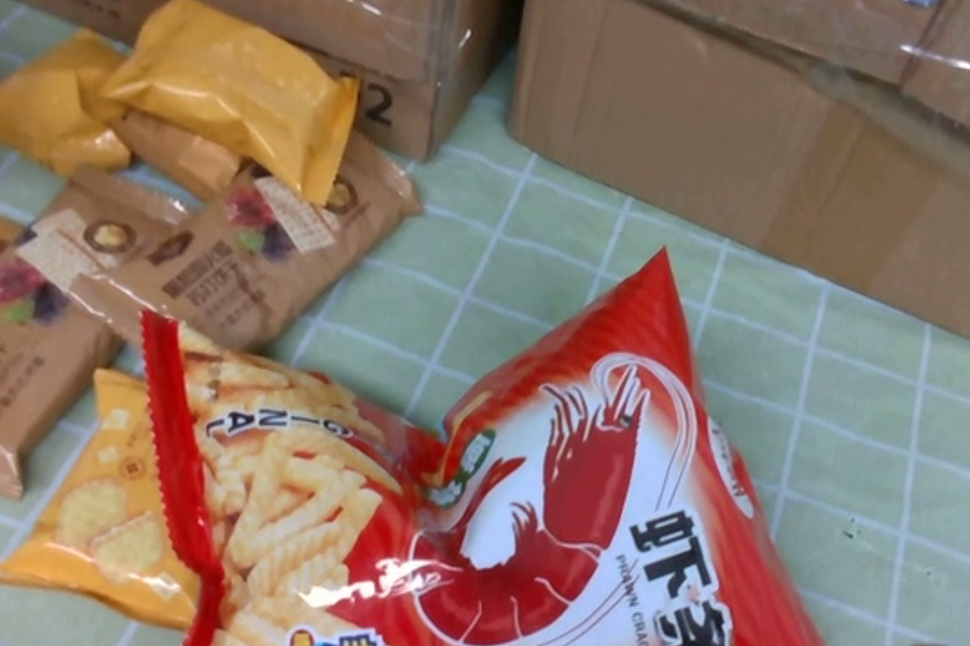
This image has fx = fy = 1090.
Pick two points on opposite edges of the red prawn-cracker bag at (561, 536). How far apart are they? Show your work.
Physical span ≈ 17.8 cm
Edges: (202, 578), (763, 513)
Apparent span = √((763 - 202)² + (578 - 513)²) = 565 px
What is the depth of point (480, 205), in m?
0.49
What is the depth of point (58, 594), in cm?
35.7
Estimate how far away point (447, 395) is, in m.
0.43
